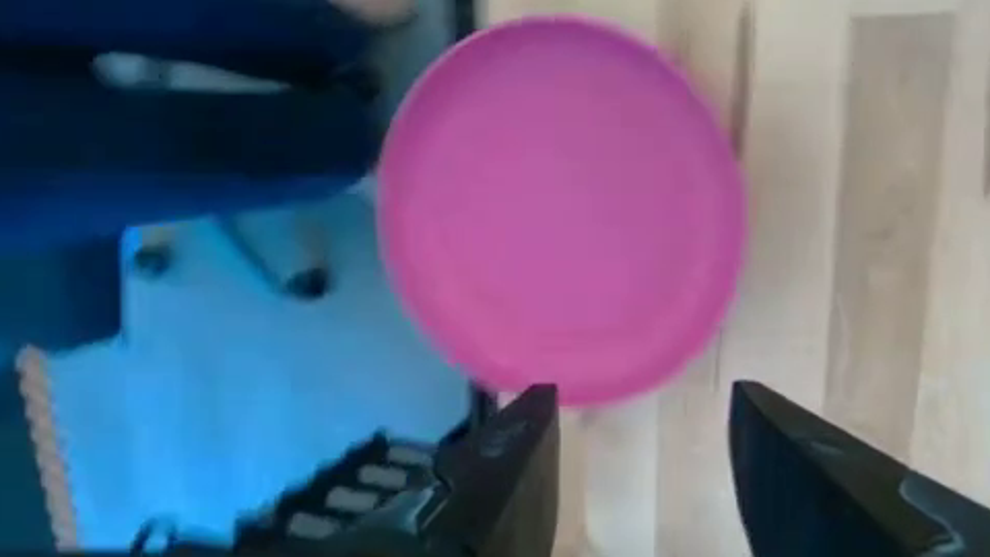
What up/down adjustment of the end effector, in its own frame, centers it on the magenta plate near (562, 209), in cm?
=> down: 2.4
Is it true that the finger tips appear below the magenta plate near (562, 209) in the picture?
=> yes
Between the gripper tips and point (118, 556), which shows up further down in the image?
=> point (118, 556)
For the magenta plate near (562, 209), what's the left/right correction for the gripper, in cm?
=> left: 2.5
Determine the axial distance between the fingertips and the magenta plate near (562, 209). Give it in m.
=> 0.254
